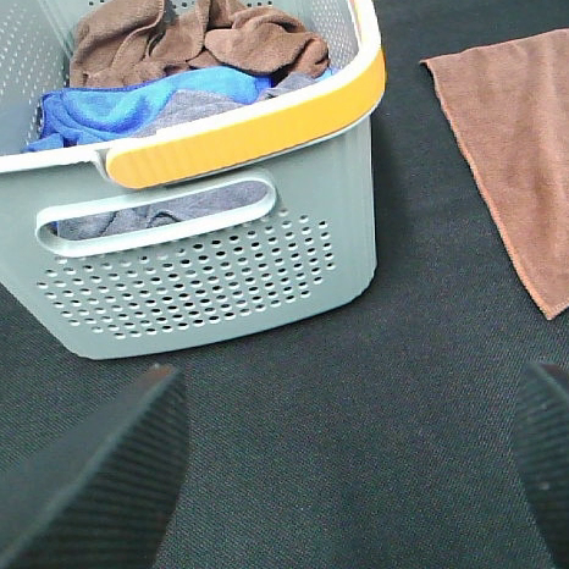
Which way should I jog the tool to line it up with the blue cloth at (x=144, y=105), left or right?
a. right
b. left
b
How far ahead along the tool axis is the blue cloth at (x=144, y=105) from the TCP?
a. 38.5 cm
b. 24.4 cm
a
